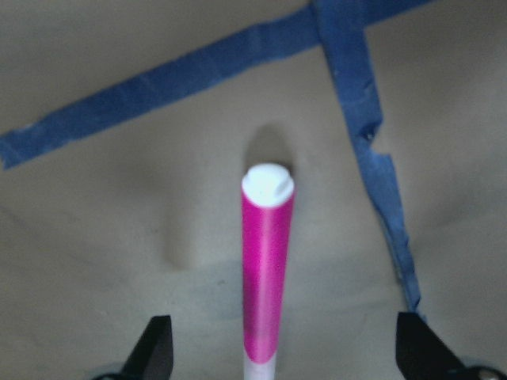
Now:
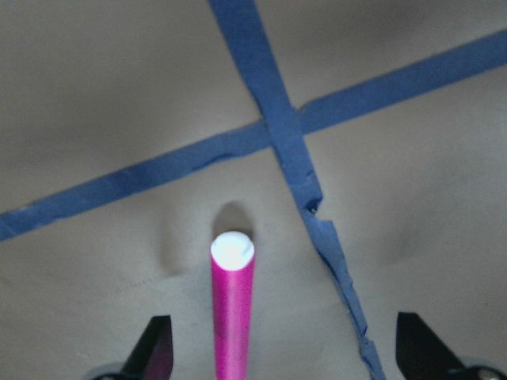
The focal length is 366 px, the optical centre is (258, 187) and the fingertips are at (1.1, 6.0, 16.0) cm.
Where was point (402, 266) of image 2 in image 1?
[470, 220]
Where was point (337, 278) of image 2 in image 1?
[391, 232]
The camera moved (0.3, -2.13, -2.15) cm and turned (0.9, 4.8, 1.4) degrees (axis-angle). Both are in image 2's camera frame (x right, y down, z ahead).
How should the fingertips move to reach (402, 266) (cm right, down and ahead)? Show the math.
Match in image 1: (470, 220)
Lens distortion: small
Without the rotation = (470, 220) rotated by (-0.9, -4.8, -1.4) degrees = (432, 220)
Parallax in y = 220 − 266 = -46 px
Pixels from centre = 220 − 187 = 33 px
Depth = (focal length × move down − pixels from centre × move ahead) ÷ parallax = (366 × (-2.13) − 33 × (-2.15)) ÷ (-46) = (-779.58 − (-70.95)) ÷ (-46) = -708.63 ÷ (-46) = 15.4 cm
Right of the camera = (x − centre x) × depth ÷ focal length = (402 − 258) × 15.4 ÷ 366 = 6.1 cm
Down from the camera = (y − centre y) × depth ÷ focal length = (266 − 187) × 15.4 ÷ 366 = 3.3 cm
From the fingertips = (right, down, depth) − fingertips = (6.1, 3.3, 15.4) − (1.1, 6.0, 16.0) = (5.0, -2.7, -0.6) cm
Between the fingers? no
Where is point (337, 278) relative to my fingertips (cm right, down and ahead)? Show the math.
Match in image 1: (391, 232)
Lens distortion: small
Without the rotation = (391, 232) rotated by (-0.9, -4.8, -1.4) degrees = (359, 234)
Parallax in y = 234 − 278 = -44 px
Pixels from centre = 234 − 187 = 47 px
Depth = (focal length × move down − pixels from centre × move ahead) ÷ parallax = (366 × (-2.13) − 47 × (-2.15)) ÷ (-44) = (-779.58 − (-101.05)) ÷ (-44) = -678.53 ÷ (-44) = 15.4 cm
Right of the camera = (x − centre x) × depth ÷ focal length = (337 − 258) × 15.4 ÷ 366 = 3.3 cm
Down from the camera = (y − centre y) × depth ÷ focal length = (278 − 187) × 15.4 ÷ 366 = 3.8 cm
From the fingertips = (right, down, depth) − fingertips = (3.3, 3.8, 15.4) − (1.1, 6.0, 16.0) = (2.2, -2.2, -0.6) cm
Between the fingers? no
